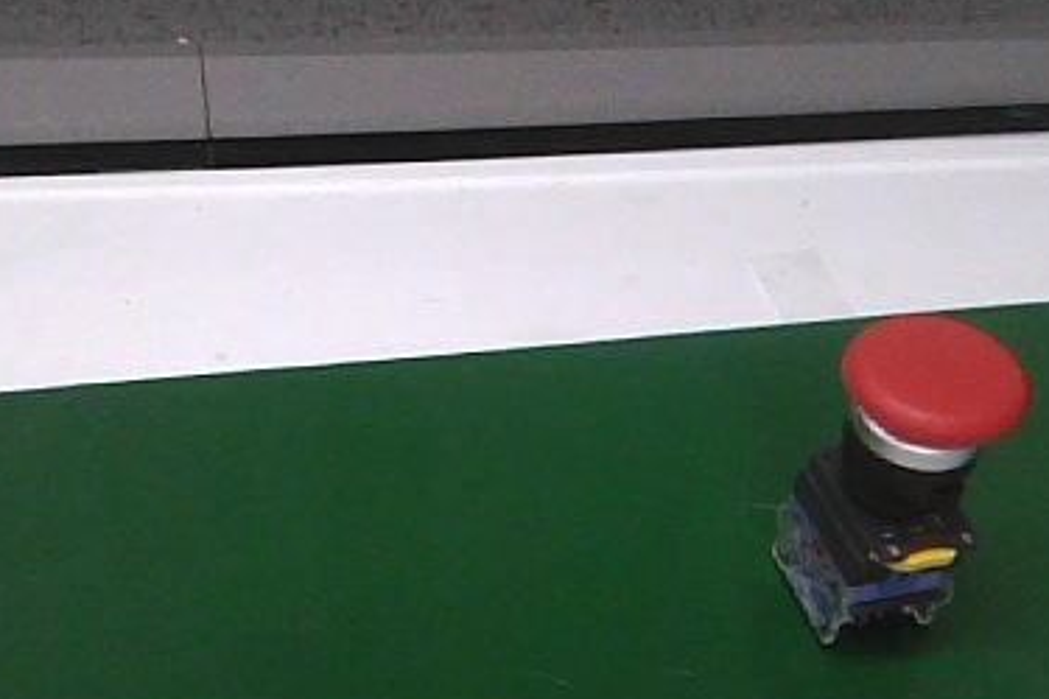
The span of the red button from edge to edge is 4 centimeters.
